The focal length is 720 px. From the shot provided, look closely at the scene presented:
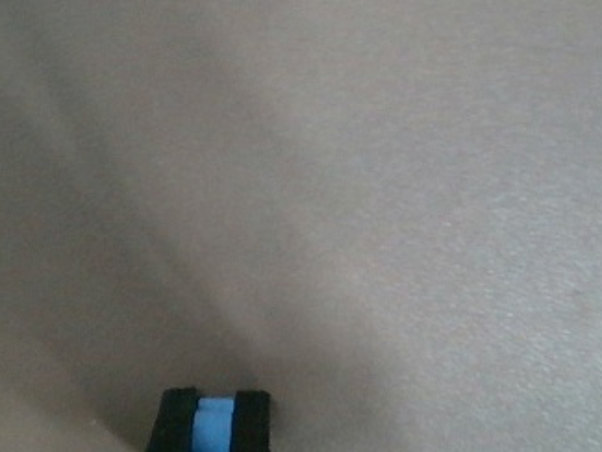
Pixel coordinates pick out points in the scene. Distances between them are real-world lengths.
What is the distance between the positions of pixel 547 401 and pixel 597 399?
11 mm

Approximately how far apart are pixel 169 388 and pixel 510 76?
0.10 meters

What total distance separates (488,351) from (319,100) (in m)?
0.07

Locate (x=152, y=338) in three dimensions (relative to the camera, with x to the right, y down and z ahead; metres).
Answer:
(-0.034, 0.025, 0.164)

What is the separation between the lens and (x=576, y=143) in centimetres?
15.8

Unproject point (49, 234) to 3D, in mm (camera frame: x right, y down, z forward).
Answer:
(-58, 2, 162)

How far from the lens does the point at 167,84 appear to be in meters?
0.16

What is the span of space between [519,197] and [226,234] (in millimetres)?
65

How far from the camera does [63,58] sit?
0.16 m

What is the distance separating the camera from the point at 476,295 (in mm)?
162

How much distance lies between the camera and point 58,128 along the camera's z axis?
0.16 metres

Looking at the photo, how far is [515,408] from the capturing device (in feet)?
0.54

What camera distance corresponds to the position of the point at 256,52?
0.16 m

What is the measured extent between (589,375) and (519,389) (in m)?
0.02

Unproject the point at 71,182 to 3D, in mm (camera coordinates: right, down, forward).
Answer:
(-52, -10, 161)

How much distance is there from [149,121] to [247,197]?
28 millimetres

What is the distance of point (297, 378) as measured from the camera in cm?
16.4

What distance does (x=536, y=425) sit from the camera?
164 millimetres
